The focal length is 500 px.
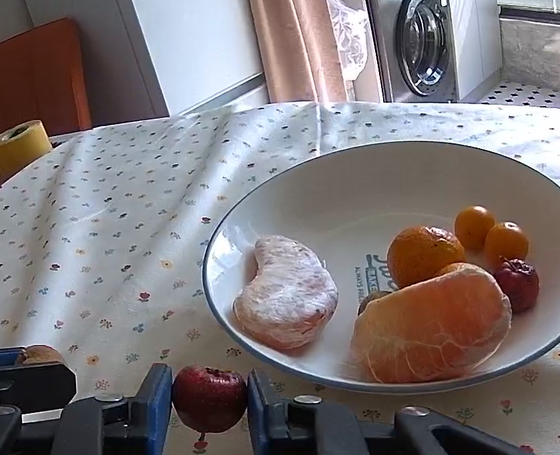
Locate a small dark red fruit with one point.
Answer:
[209,399]

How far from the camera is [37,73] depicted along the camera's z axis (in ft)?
3.476

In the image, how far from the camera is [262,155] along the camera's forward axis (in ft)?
1.418

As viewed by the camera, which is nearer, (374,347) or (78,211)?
(374,347)

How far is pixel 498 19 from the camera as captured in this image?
226.9cm

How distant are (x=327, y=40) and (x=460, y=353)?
3.997 ft

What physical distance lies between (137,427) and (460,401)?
149 mm

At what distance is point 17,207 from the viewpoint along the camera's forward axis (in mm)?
454

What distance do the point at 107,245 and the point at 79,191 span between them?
4.50 inches

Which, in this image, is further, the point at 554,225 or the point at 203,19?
the point at 203,19

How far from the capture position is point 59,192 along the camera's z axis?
1.416ft

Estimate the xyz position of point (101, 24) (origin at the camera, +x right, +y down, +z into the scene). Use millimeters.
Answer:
(-386, -463, 1002)

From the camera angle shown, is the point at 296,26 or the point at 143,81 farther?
the point at 296,26

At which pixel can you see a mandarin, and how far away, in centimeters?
(426, 254), 22.3 centimeters

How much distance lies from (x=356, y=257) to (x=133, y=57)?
88.7cm

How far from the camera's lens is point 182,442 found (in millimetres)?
200

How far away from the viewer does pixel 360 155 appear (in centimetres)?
31.9

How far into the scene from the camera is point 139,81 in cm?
102.5

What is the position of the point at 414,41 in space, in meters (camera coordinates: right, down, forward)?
(0.504, -0.674, 1.686)
